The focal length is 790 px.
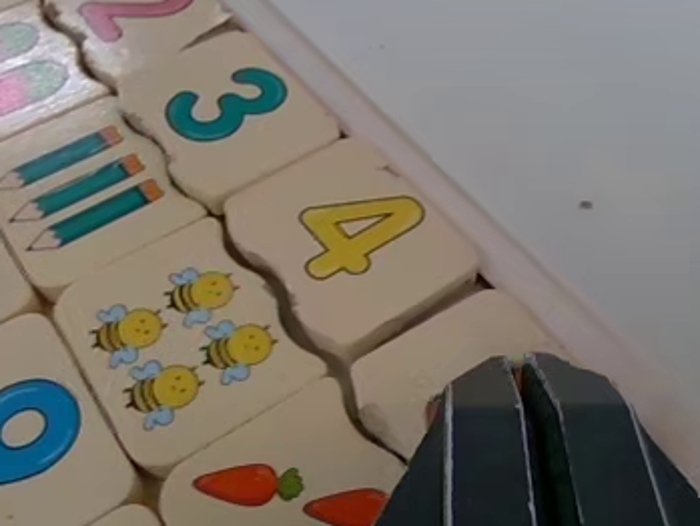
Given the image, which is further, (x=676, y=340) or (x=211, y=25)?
(x=211, y=25)

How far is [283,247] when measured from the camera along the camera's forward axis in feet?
0.398

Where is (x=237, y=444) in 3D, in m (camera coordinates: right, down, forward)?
(-0.014, 0.024, 0.102)

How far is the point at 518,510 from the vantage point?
0.064 meters

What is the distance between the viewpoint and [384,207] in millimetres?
124

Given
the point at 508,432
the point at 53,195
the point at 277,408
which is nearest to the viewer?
the point at 508,432

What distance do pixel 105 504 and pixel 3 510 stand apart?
13mm

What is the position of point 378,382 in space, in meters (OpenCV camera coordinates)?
(0.004, 0.016, 0.106)

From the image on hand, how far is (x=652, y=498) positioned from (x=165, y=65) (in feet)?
0.388

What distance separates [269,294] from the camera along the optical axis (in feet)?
0.384

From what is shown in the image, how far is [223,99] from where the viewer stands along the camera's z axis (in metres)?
0.143

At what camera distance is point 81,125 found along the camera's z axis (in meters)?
0.143

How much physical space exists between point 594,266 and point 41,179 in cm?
9.0

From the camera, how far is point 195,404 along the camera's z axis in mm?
106

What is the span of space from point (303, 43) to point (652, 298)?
0.270 feet

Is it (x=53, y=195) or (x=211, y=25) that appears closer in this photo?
(x=53, y=195)

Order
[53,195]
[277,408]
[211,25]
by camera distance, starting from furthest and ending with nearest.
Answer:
[211,25] → [53,195] → [277,408]

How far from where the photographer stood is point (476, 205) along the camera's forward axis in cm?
12.7

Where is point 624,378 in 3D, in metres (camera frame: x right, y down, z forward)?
(0.038, 0.016, 0.106)

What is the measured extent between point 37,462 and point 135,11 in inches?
3.72

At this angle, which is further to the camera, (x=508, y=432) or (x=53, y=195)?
(x=53, y=195)

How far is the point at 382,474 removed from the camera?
0.320 ft

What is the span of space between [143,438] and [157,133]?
0.186 ft
